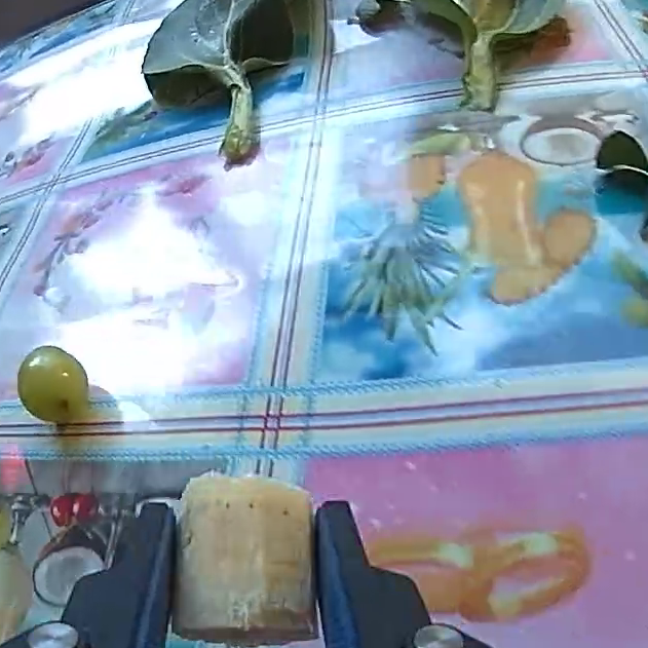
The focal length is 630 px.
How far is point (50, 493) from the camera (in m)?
0.19
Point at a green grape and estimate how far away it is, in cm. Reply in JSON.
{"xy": [50, 376], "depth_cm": 19.3}
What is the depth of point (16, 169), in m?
0.34
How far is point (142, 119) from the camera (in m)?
0.32
